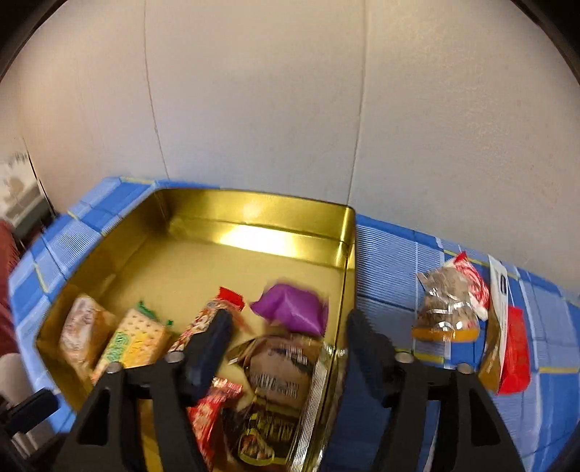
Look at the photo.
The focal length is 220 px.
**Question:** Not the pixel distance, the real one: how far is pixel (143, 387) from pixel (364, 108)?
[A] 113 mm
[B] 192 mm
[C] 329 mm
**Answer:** C

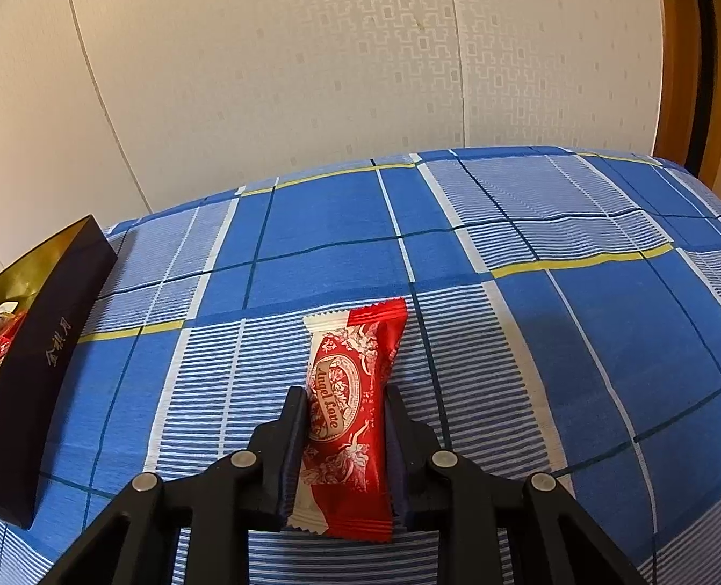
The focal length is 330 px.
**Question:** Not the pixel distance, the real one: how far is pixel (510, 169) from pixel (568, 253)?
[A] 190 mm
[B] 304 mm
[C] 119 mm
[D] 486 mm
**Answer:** C

